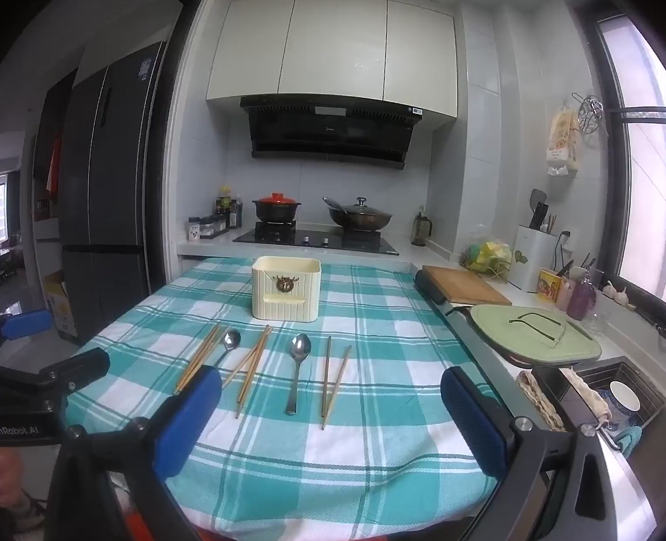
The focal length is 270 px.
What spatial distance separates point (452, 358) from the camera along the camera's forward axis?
1.681ft

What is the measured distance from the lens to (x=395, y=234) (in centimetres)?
161.4

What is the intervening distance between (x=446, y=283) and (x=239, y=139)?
1.437m

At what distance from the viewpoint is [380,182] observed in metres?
1.525

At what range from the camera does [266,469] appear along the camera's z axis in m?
0.242

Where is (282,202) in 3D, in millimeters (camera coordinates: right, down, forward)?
(-241, -332, 1246)

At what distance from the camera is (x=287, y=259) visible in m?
0.705

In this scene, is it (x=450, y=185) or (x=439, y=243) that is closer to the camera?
(x=450, y=185)

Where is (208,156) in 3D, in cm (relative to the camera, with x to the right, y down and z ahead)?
(-66.0, -61.8, 122.1)

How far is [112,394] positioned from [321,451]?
0.348 metres

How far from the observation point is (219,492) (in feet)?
0.654

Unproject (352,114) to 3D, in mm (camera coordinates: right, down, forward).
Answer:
(101, -803, 1201)

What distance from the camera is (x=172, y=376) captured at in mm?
371

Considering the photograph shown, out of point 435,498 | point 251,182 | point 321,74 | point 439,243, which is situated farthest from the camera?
point 251,182

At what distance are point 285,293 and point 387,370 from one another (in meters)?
0.281

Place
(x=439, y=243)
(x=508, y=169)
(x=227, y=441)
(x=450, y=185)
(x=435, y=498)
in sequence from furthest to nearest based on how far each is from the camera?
(x=439, y=243) > (x=450, y=185) > (x=508, y=169) > (x=227, y=441) > (x=435, y=498)

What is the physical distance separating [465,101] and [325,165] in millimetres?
881

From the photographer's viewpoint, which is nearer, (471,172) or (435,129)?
(471,172)

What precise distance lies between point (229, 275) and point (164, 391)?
0.578 m

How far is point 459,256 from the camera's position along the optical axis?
3.731 feet

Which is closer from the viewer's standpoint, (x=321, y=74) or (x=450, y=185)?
(x=321, y=74)

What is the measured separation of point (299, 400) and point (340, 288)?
0.519 metres

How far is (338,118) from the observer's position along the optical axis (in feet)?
4.086
